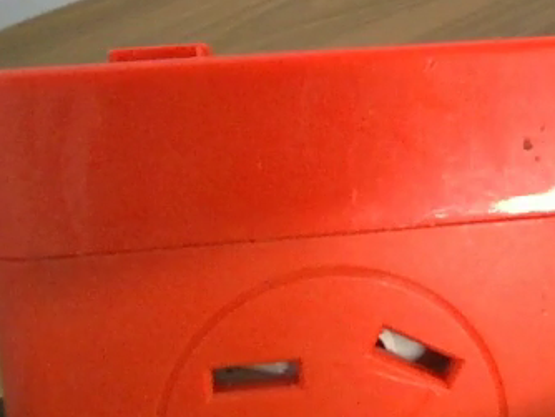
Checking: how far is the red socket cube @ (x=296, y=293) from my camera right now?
Approx. 5.7 centimetres.

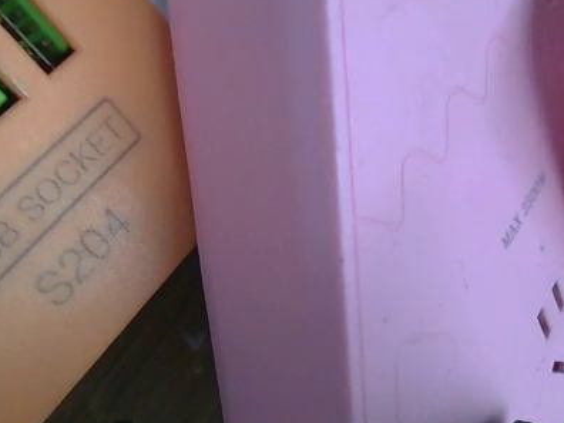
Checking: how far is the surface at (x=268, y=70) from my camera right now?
Approx. 6.2 centimetres.

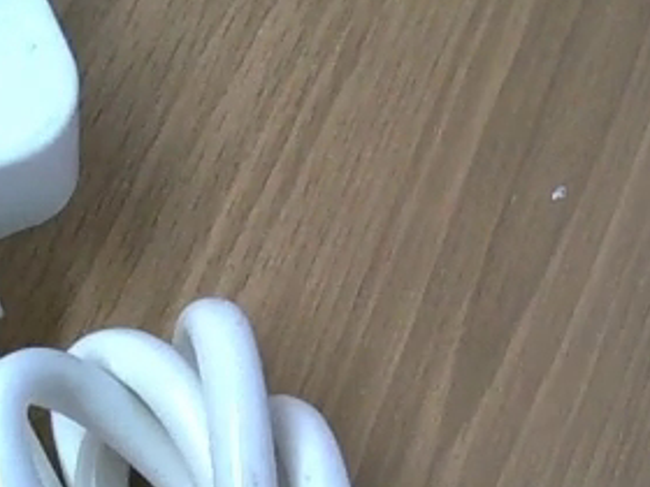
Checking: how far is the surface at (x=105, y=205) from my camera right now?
Approx. 13.5 centimetres.

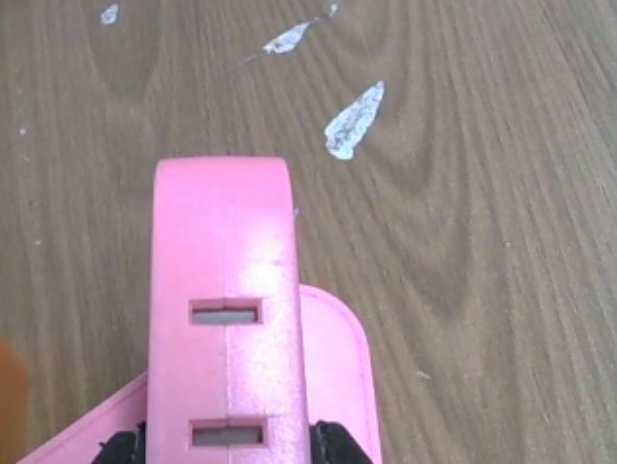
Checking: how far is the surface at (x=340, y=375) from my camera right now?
Approx. 12.7 centimetres.

